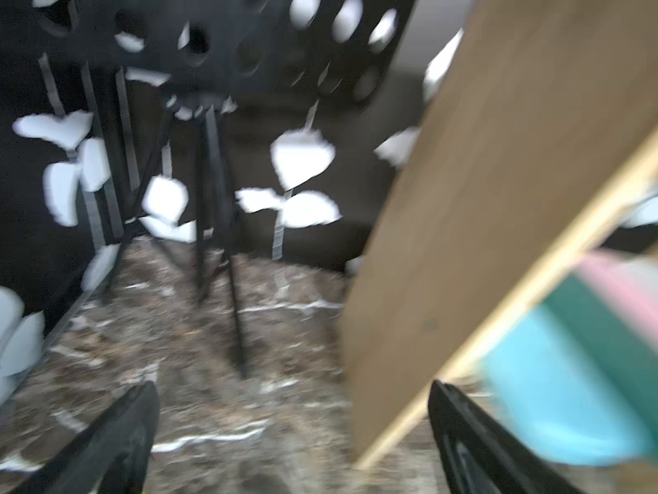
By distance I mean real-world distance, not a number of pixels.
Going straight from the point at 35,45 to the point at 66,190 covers 0.261 m.
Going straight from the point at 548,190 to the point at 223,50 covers 0.242 m.
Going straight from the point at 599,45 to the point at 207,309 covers 0.465 m.
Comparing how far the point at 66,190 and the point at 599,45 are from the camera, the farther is the point at 66,190.
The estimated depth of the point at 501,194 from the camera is 0.189 m.
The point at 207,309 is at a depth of 0.425 m.
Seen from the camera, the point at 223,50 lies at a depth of 0.215 m.
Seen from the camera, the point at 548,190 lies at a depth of 0.159 m.
